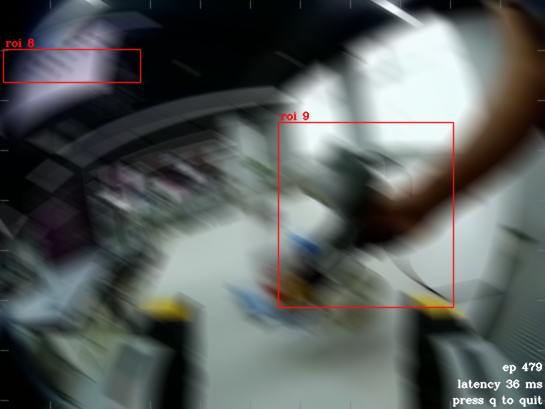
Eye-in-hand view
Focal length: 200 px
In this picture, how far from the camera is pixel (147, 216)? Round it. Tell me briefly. Roughly 4.3 m.
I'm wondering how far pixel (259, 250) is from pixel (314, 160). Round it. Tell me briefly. Estimated: 4.3 m.
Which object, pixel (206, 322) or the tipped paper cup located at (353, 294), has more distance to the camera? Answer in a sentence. It would be pixel (206, 322).
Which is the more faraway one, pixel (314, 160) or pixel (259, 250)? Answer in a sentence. Pixel (314, 160), it's more distant.
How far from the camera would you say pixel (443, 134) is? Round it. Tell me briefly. Maybe 1.6 m.
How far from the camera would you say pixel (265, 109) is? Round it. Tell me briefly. Looks like 5.6 m.
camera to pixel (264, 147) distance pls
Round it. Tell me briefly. Somewhere near 6.6 m.
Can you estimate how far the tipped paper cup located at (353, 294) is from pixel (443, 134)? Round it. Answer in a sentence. My estimate is 2.6 m.
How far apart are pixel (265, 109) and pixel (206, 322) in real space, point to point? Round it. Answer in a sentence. My estimate is 6.1 m.
